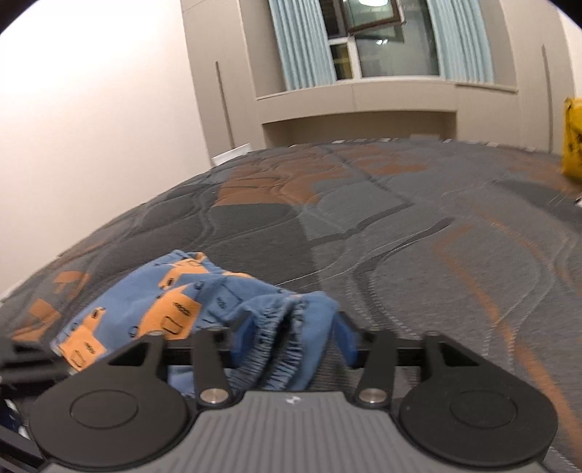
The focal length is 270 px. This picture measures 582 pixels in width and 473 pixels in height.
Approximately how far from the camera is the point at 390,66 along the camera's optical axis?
5.902 feet

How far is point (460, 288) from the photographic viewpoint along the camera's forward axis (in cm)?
22.6

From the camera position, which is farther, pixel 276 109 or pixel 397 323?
pixel 276 109

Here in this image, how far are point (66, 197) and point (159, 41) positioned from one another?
1308 mm

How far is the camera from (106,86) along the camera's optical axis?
1098 millimetres

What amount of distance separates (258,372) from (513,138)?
1.91 metres

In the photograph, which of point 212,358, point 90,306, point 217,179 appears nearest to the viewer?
point 212,358

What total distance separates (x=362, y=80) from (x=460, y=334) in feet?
5.59

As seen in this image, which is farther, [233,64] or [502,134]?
[233,64]

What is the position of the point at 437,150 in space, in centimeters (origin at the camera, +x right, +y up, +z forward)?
(51.1, 36.2, 82.2)

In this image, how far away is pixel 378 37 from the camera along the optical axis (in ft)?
5.55

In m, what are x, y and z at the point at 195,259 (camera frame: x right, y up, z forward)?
(-0.111, -0.010, 0.287)

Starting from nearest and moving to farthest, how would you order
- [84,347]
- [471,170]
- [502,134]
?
1. [84,347]
2. [471,170]
3. [502,134]

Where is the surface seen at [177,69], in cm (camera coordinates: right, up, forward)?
(-89.8, 138.5, 157.0)

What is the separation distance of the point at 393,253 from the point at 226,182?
0.62 meters

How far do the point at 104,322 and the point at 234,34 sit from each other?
2.08 metres

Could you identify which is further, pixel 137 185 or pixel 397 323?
pixel 137 185

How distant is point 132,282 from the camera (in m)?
0.23

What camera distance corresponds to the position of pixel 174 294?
19.9 cm

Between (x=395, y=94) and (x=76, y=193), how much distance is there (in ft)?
6.39

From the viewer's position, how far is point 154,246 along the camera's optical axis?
17.46 inches

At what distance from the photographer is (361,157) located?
2.691ft

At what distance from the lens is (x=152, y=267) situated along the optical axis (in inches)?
9.95
